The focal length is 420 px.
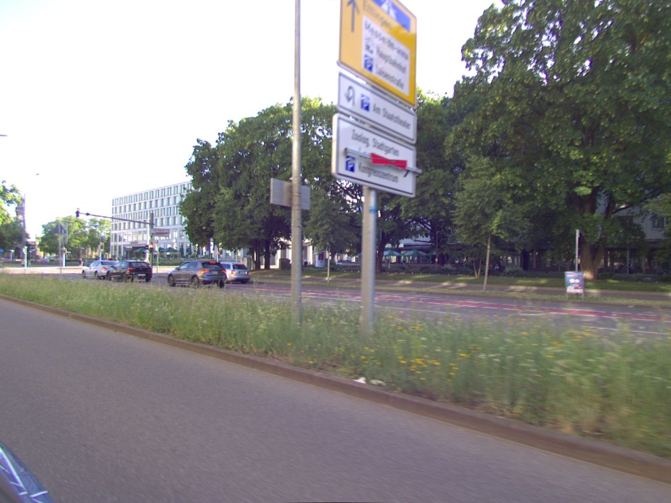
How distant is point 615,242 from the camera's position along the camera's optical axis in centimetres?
2286

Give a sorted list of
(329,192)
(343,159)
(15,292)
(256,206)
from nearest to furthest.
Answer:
(343,159), (15,292), (329,192), (256,206)

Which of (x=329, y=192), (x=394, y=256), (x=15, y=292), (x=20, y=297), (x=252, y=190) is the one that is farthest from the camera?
(x=394, y=256)

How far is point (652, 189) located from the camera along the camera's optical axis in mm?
23454

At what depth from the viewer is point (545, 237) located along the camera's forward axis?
1070 inches

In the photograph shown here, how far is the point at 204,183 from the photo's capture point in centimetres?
4053

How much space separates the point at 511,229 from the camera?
2088 cm

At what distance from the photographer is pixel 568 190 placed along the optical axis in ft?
64.7

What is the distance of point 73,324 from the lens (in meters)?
9.38

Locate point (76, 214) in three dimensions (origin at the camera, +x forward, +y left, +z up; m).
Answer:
(37.85, 23.37, 3.24)

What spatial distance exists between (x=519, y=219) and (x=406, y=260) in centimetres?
5236

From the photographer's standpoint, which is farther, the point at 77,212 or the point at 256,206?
the point at 77,212

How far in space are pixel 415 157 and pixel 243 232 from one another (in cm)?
2817

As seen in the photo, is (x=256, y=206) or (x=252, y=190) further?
(x=252, y=190)

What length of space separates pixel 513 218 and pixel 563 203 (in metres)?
2.44

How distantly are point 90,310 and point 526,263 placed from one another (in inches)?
2445

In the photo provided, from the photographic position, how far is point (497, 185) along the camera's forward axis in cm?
2020

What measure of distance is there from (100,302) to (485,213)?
18.2m

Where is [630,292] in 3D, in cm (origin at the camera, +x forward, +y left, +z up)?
(2042, -1444, -197)

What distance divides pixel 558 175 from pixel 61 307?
20.8m

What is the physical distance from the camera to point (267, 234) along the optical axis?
42311mm

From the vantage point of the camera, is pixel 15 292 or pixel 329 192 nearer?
pixel 15 292

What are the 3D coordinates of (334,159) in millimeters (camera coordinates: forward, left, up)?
(5187, 10, 1118)
